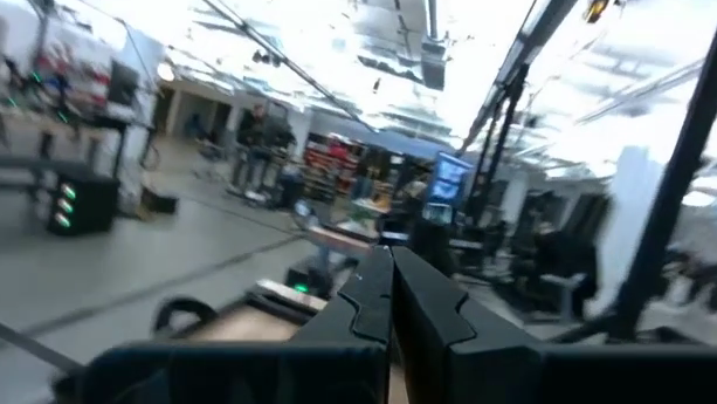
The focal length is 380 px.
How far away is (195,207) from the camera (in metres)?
5.174

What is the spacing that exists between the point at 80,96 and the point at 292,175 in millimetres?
2736

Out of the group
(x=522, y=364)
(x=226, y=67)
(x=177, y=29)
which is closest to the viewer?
(x=522, y=364)

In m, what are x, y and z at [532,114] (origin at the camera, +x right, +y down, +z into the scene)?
(2.237, -1.127, 4.853)

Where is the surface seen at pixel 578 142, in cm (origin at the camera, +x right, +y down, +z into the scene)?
(273.1, -74.1, 468.0)

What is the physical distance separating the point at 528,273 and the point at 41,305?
12.007 feet

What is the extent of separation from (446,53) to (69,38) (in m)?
4.066

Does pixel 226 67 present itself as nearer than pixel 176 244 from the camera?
No

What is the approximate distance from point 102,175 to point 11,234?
33.01 inches

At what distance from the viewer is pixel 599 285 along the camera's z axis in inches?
126.93

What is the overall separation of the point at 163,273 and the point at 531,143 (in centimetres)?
445.1

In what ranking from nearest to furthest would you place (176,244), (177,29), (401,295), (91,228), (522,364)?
1. (522,364)
2. (401,295)
3. (91,228)
4. (176,244)
5. (177,29)

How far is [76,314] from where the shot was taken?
2.184 m

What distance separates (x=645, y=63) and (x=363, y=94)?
129.37 inches

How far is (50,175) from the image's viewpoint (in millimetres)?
3462

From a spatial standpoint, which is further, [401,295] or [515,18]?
[515,18]

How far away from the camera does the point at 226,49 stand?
5390 millimetres

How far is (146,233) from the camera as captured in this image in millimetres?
3775

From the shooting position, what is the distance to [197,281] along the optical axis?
3068mm

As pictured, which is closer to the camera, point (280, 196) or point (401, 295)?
point (401, 295)

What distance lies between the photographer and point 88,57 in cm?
384.8

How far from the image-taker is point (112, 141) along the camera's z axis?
3.966 metres

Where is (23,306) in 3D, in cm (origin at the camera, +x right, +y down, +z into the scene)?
(-189.6, 59.0, 211.0)
